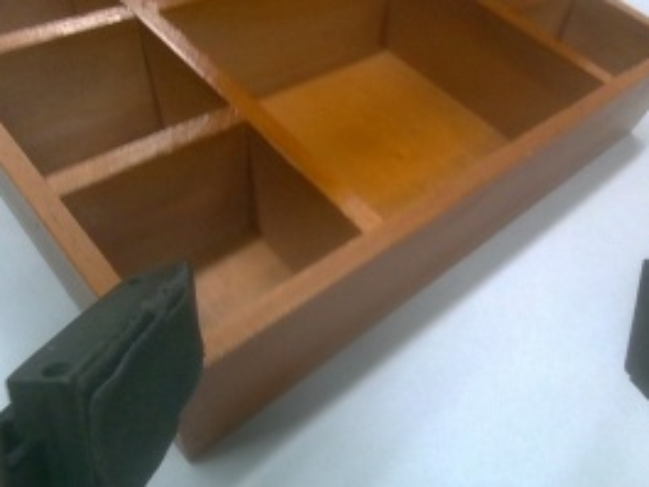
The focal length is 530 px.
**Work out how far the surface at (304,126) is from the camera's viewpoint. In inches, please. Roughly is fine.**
9 in.

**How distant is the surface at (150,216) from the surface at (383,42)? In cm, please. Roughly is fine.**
I'd say 17 cm.

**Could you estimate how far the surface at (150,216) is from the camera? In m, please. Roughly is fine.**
I'd estimate 0.16 m.

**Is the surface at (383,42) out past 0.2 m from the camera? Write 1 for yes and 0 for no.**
1

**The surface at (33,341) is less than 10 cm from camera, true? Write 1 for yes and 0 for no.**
0

